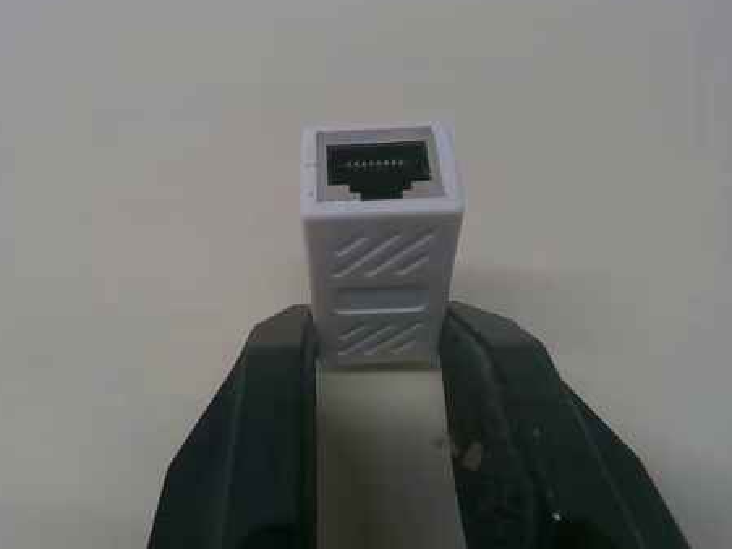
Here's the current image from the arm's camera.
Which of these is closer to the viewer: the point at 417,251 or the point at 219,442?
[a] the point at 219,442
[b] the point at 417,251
a
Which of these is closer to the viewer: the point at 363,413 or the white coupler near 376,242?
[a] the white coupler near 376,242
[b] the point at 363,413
a
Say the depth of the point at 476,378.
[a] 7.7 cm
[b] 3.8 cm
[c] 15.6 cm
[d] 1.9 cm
a
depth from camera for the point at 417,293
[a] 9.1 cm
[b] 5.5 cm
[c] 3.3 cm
a
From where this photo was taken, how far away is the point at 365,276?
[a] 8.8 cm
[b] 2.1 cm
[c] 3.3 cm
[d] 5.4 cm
a
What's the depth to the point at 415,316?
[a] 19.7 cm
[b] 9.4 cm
b
